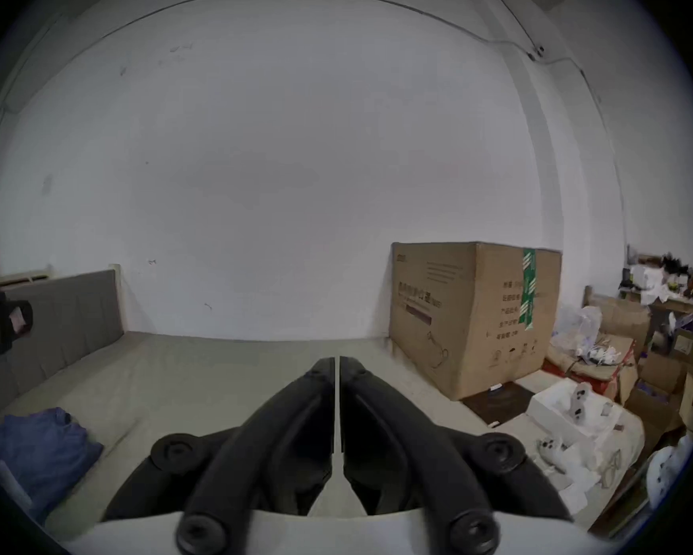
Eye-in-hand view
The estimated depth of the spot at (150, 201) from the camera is 82 cm.
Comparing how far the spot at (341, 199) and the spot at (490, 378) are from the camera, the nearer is the spot at (490, 378).
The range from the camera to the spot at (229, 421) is 46 cm.
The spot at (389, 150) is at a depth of 104 cm.
